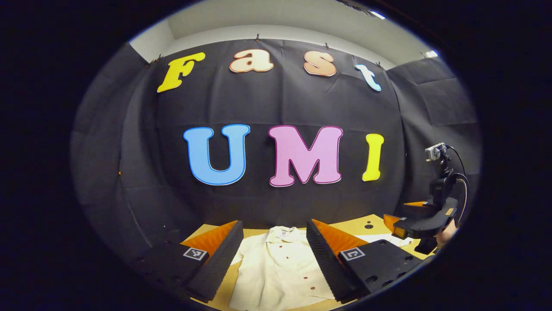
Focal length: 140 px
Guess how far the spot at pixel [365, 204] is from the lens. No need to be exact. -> About 699 mm.
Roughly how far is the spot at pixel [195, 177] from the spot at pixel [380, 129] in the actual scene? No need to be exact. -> About 1090 mm.
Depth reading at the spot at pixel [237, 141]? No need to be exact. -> About 594 mm.
